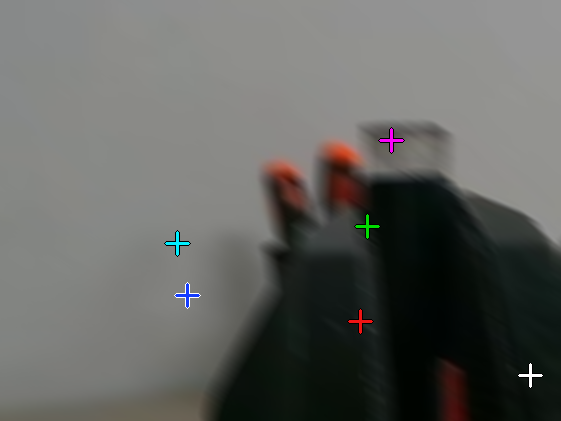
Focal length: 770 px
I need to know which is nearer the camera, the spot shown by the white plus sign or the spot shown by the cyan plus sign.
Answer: spot shown by the white plus sign
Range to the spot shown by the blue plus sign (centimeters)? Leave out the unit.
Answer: 51.9
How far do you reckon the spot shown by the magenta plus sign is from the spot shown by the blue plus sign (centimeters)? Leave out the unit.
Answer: 43.3
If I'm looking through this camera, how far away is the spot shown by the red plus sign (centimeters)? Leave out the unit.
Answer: 6.9
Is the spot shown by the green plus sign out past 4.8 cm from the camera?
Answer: yep
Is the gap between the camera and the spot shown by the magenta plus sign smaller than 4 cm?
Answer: nope
